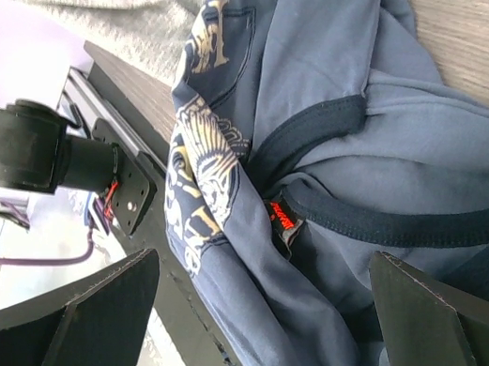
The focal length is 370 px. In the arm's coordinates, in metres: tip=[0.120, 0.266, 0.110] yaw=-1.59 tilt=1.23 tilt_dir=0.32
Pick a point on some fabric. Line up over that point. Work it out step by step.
Fabric: at (281, 65)
Where the gripper would land: (346, 270)
Error right in the picture ≈ -0.012 m
Error up in the picture ≈ 0.110 m
Picture right, in the arm's axes = (cos(yaw), sin(yaw)) = (cos(-1.59), sin(-1.59)) = (-0.019, -1.000)
Picture up, in the arm's axes = (-sin(yaw), cos(yaw)) = (1.000, -0.019)
Move = error right × picture right + error up × picture up = -0.012 × (-0.019, -1.000) + 0.110 × (1.000, -0.019) = (0.110, 0.010) m
Target = tip + move = (0.120, 0.266) + (0.110, 0.010) = (0.230, 0.276) m
Length of the move = √(0.110² + 0.010²) = 0.110 m
Lined up before the move (within 0.02 m)? 0.110 ≥ 0.02, so no
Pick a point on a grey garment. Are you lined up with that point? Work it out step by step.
Grey garment: at (143, 27)
Where the gripper would land: (346, 270)
Error right in the picture ≈ -0.086 m
Error up in the picture ≈ 0.148 m
Picture right, in the arm's axes = (cos(yaw), sin(yaw)) = (cos(-1.59), sin(-1.59)) = (-0.019, -1.000)
Picture up, in the arm's axes = (-sin(yaw), cos(yaw)) = (1.000, -0.019)
Move = error right × picture right + error up × picture up = -0.086 × (-0.019, -1.000) + 0.148 × (1.000, -0.019) = (0.150, 0.083) m
Target = tip + move = (0.120, 0.266) + (0.150, 0.083) = (0.270, 0.349) m
Length of the move = √(0.150² + 0.083²) = 0.171 m
Lined up (within 0.02 m)? 0.171 ≥ 0.02, so no
